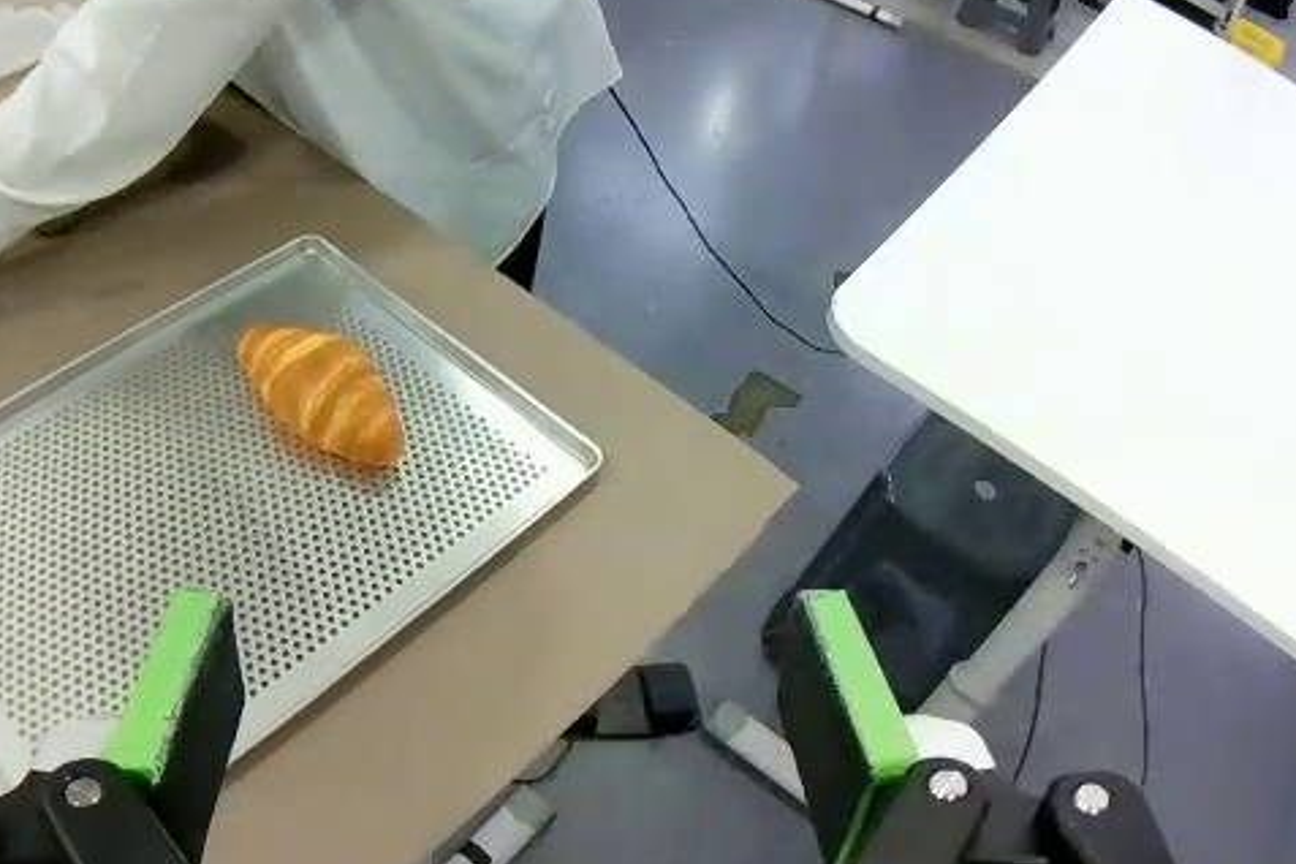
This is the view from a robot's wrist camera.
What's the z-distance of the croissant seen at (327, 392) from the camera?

23.4 in.

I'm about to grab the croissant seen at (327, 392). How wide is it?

2.9 in.

